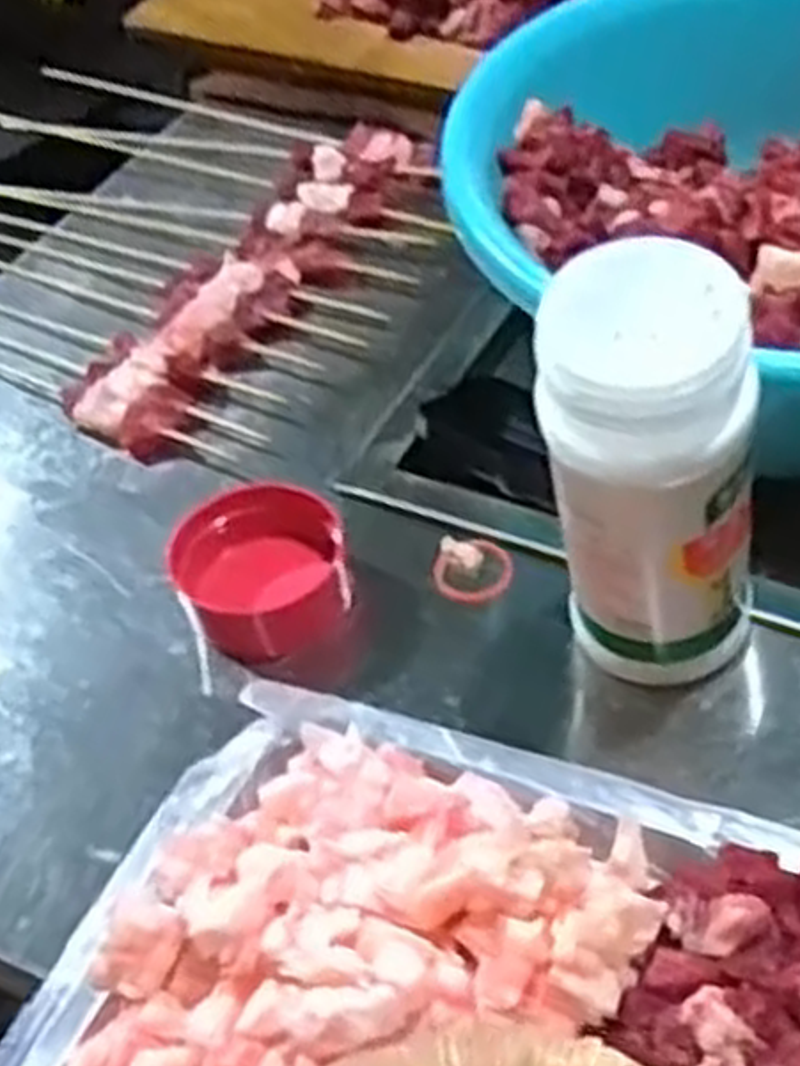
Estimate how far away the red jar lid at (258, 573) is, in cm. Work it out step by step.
Edges: (167, 573), (350, 574)
Actual span ≈ 7.1 cm
Apparent span = √((350 - 167)² + (574 - 573)²) = 183 px
Focal length ≈ 1300 px
Distance = focal length × actual span / apparent span = 1300 × 7.1 / 183 = 50.4 cm
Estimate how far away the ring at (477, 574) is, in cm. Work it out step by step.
Edges: (431, 570), (514, 570)
Actual span ≈ 3.3 cm
Apparent span = 514 - 431 = 83 px
Distance = focal length × actual span / apparent span = 1300 × 3.3 / 83 = 51.7 cm
